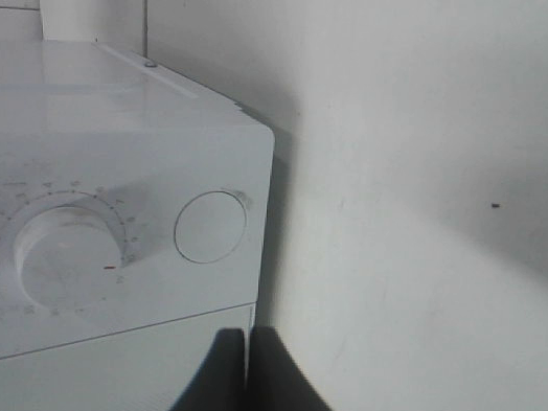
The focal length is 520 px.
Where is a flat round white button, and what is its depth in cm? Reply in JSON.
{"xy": [209, 225], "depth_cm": 23.6}
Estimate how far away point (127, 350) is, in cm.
24.3
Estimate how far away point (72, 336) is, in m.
0.227
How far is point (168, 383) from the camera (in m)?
0.264
